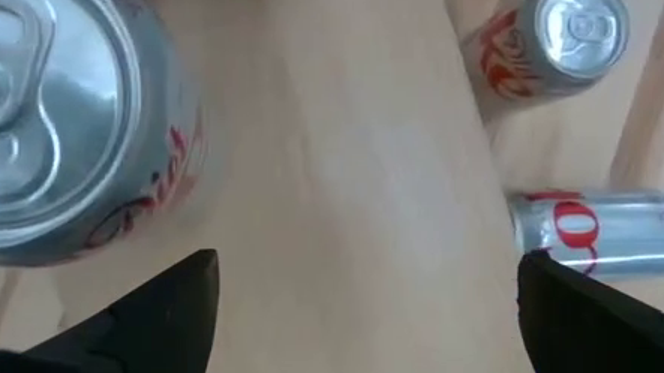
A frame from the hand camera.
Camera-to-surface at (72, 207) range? around 0.09 m
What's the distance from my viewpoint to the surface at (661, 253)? around 0.31 m
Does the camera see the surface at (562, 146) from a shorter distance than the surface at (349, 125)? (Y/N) N
